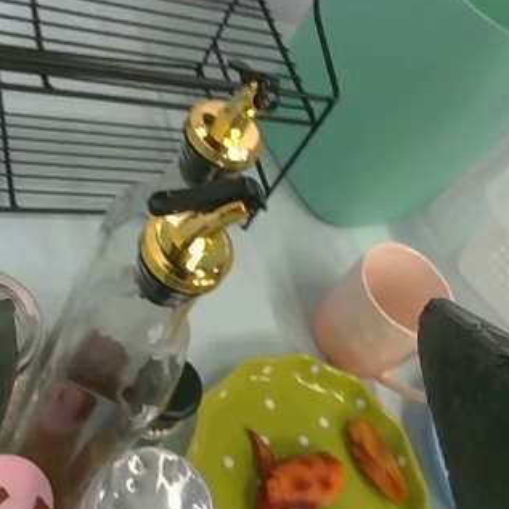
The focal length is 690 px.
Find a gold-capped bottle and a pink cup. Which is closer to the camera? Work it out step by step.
Gold-capped bottle: pixel (97, 399), depth ≈ 29.5 cm
Pink cup: pixel (371, 307), depth ≈ 52.2 cm
Comparison: 29.5 < 52.2
Answer: gold-capped bottle
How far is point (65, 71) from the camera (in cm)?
44.4
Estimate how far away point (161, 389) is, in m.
0.294
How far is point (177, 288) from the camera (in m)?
0.243
